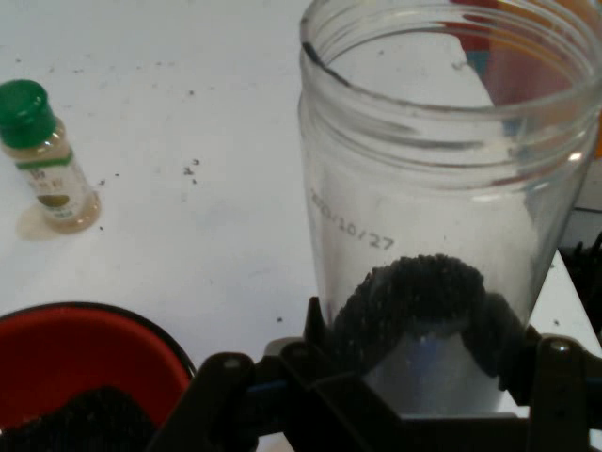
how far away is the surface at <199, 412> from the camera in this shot Its depth is about 11.1 cm.
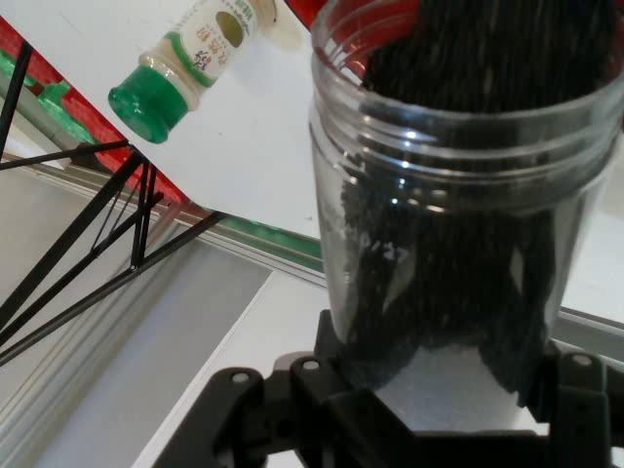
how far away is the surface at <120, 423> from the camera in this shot Its depth is about 92.9 cm.
